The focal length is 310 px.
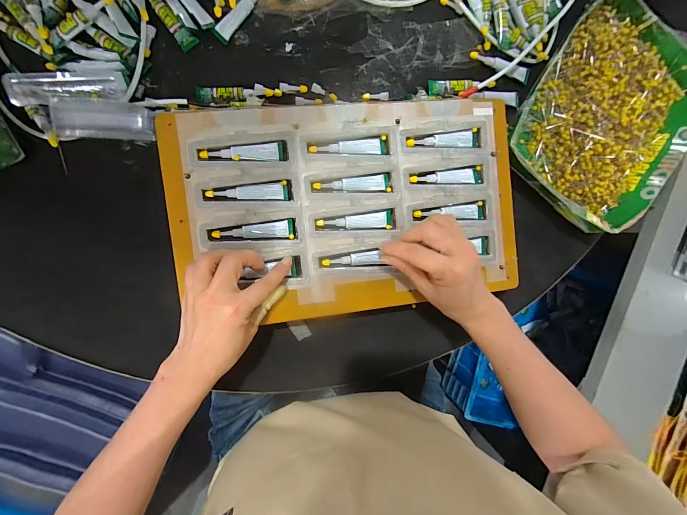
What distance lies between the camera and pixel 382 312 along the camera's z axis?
0.39 meters

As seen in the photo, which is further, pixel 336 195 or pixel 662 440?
pixel 662 440

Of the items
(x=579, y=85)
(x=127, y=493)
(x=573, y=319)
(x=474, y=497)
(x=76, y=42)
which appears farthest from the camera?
(x=573, y=319)

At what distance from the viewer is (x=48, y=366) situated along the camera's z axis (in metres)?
0.47

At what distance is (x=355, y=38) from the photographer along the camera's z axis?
14.37 inches

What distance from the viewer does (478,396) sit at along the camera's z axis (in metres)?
0.63

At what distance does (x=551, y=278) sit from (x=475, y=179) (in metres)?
0.20

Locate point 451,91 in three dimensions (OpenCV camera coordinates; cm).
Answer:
(12.8, -19.8, 36.9)

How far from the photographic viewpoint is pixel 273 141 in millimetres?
322

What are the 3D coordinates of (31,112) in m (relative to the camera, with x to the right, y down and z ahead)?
(-0.308, -0.143, 0.299)

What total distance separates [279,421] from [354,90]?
1.217ft

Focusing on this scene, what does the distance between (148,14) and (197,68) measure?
6.5 centimetres

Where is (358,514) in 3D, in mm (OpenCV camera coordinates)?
(8, 150, 185)

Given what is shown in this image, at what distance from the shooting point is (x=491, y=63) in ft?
1.26

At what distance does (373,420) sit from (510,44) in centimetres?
46.4

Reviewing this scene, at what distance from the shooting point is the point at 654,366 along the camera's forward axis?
1.583 feet

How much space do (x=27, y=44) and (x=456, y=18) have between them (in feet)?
1.53

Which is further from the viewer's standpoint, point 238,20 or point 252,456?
point 238,20

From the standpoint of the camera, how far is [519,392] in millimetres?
315

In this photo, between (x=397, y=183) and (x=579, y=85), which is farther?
(x=579, y=85)

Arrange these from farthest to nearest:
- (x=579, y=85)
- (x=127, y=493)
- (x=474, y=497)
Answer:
(x=579, y=85), (x=127, y=493), (x=474, y=497)

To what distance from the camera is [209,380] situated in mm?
283

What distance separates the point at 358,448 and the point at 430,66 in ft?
1.38
